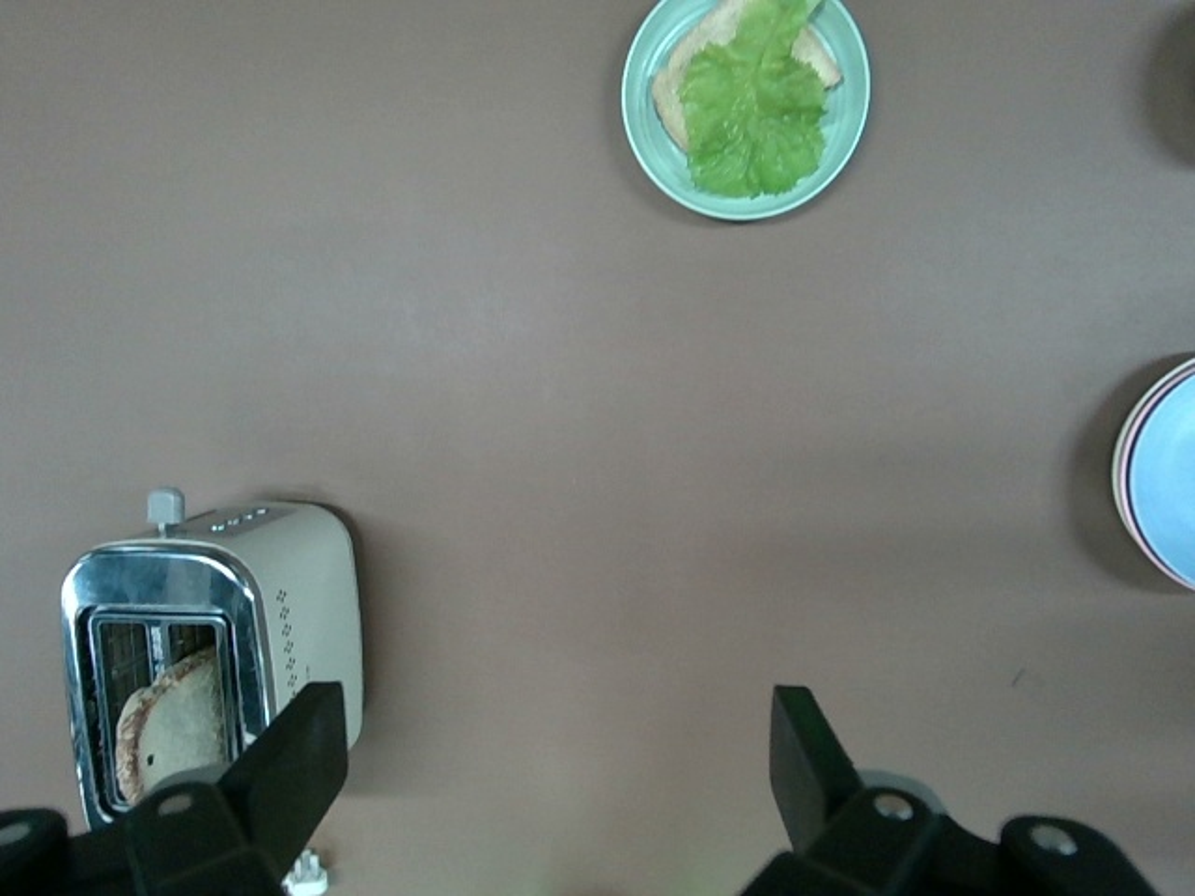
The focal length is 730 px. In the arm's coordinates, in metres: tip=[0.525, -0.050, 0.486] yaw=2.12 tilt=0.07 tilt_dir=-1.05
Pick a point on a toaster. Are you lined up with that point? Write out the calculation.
Toaster: at (251, 583)
Where the gripper would land: (631, 478)
Offset right in the picture ≈ -0.264 m
Offset up in the picture ≈ -0.052 m
Picture right, in the arm's axes = (cos(yaw), sin(yaw)) = (cos(2.12), sin(2.12)) = (-0.522, 0.853)
Picture up, in the arm's axes = (-sin(yaw), cos(yaw)) = (-0.853, -0.522)
Move = offset right · picture right + offset up · picture up = -0.264 · (-0.522, 0.853) + (-0.052) · (-0.853, -0.522) = (0.182, -0.198) m
New position = tip + move = (0.525, -0.050) + (0.182, -0.198) = (0.707, -0.248) m
Distance to move = √(0.182² + (-0.198)²) = 0.269 m
Lined up (within 0.02 m)? 0.269 ≥ 0.02, so no
